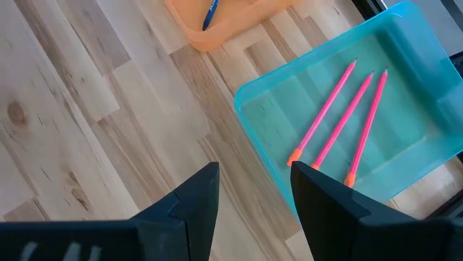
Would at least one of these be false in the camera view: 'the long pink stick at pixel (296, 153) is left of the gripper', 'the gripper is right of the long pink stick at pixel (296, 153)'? yes
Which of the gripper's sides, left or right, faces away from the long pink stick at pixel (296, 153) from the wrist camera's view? left
